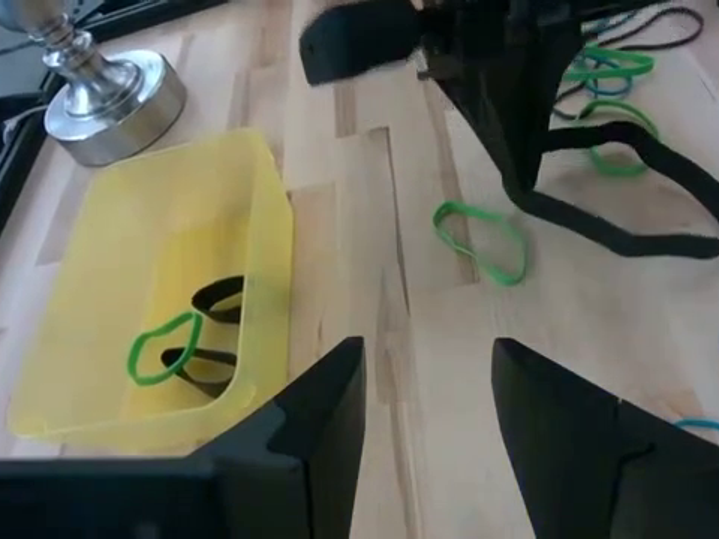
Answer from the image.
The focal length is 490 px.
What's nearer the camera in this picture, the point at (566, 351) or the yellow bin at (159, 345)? the point at (566, 351)
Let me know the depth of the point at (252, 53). roughly 49.2 centimeters
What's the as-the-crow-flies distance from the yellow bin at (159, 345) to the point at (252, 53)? roughly 31.5 centimeters
